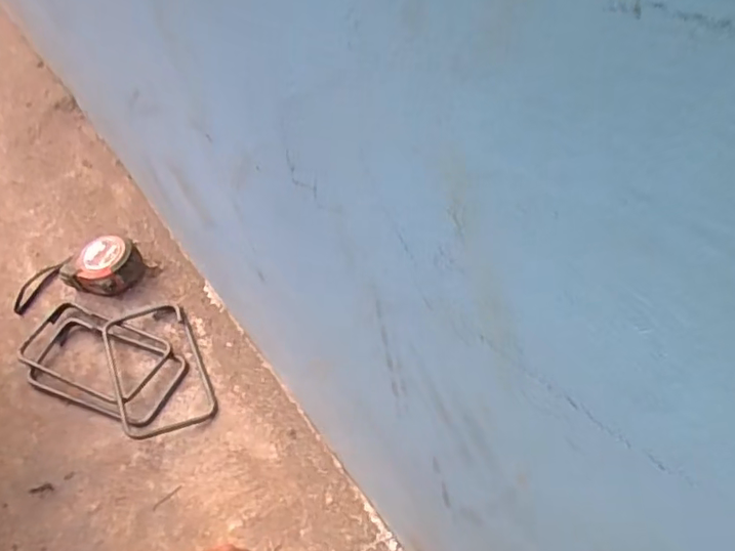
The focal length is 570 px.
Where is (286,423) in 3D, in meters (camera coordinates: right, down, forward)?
(-0.072, 0.132, 0.510)

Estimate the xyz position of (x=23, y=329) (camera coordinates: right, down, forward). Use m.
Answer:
(-0.364, 0.057, 0.607)

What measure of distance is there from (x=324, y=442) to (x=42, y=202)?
51.0 centimetres

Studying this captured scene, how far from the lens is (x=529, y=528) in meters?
0.23

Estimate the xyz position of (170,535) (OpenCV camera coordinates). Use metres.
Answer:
(-0.158, 0.208, 0.460)

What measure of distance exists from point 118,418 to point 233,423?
0.11 meters

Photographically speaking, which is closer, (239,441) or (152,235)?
(239,441)

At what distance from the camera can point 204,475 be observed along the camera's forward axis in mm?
489

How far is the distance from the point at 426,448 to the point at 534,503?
0.07 m

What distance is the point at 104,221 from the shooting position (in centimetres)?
70.3

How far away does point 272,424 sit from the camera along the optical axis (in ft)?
1.68

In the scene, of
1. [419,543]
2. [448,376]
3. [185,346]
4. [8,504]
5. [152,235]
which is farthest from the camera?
[152,235]

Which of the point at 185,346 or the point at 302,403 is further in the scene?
the point at 185,346

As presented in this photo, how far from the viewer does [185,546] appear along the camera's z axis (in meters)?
0.45

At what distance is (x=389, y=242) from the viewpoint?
0.688ft

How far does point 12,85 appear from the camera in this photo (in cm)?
93.3

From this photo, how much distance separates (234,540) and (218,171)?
28.8 cm

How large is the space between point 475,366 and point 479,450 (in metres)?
0.05

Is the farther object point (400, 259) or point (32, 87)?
point (32, 87)

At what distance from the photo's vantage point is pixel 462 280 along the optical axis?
180mm

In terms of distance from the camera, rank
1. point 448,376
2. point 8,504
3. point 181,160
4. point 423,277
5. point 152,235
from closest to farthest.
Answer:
point 423,277 → point 448,376 → point 181,160 → point 8,504 → point 152,235

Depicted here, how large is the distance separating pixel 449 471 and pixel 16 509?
0.41 m

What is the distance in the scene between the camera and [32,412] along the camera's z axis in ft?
1.77
